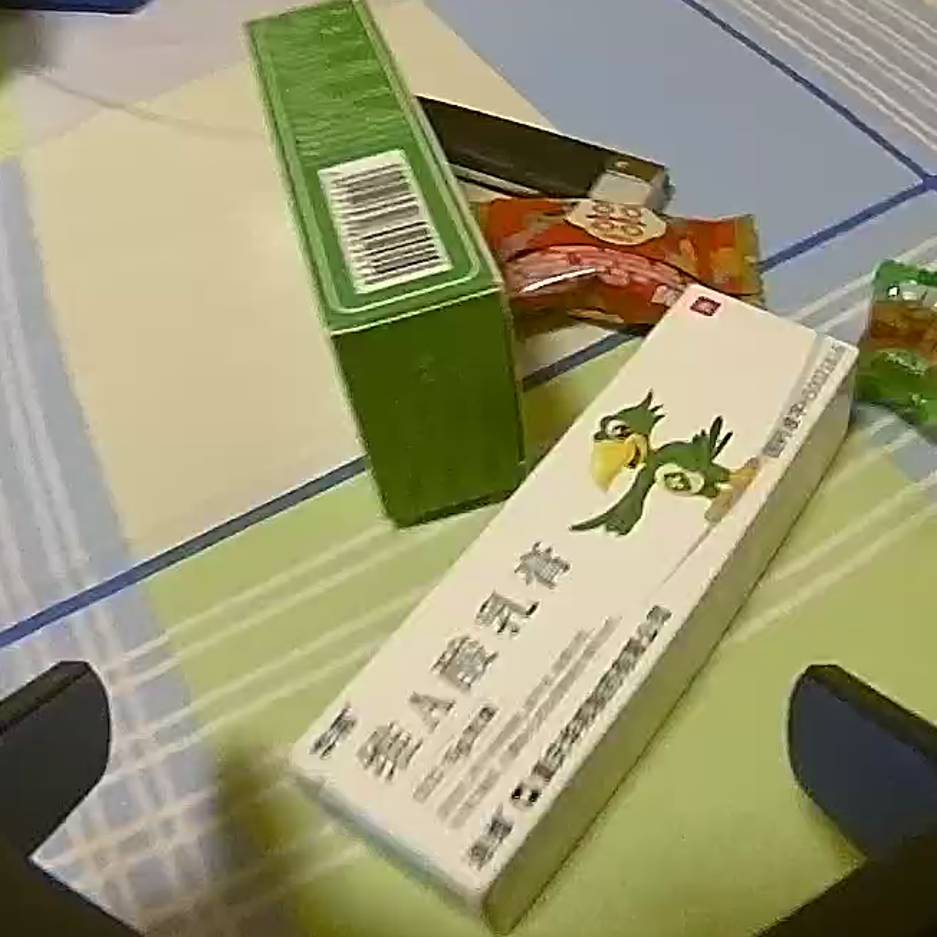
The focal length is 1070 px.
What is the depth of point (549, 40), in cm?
32.6
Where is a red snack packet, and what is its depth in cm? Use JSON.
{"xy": [611, 263], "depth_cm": 23.2}
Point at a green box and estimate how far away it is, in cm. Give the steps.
Position in the image: (395, 256)
Endpoints: (311, 278), (476, 230)
Apparent span = √((476 - 311)² + (278 - 230)²) = 172 px
Actual span ≈ 3.0 cm
Distance from the camera = focal length · actual span / apparent span = 1070 · 3.0 / 172 = 18.7 cm
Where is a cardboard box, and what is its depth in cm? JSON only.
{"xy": [476, 749], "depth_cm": 15.5}
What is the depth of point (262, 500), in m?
0.223
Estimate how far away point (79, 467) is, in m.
0.234
